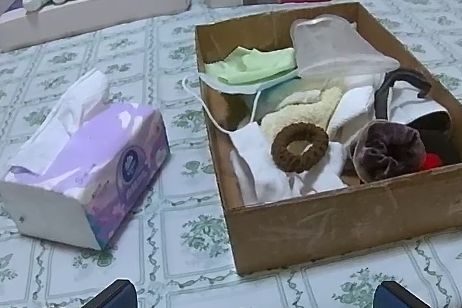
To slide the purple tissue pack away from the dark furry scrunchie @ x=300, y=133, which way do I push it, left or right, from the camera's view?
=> Left.
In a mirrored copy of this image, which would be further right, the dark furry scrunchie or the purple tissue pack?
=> The purple tissue pack.
